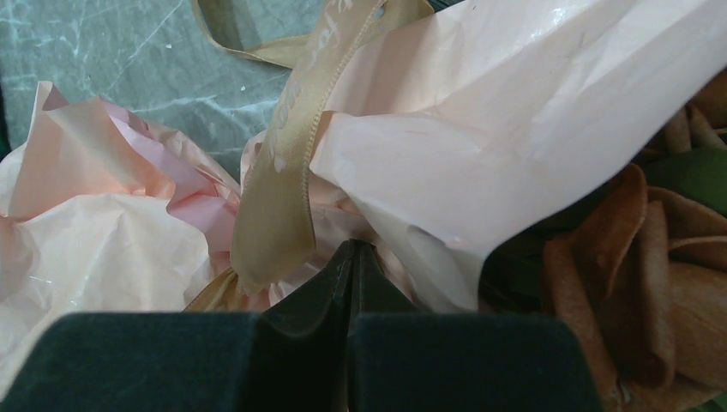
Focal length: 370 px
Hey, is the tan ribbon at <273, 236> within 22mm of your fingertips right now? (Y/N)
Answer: N.
